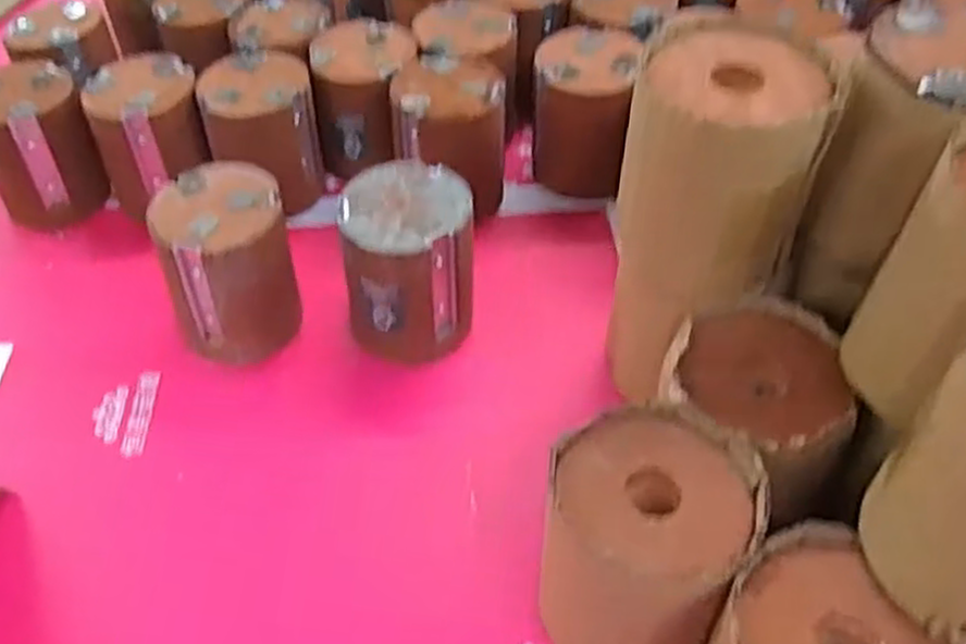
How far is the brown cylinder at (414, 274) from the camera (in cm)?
53.1
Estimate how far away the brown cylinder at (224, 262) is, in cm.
53.2
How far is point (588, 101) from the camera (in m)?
0.591
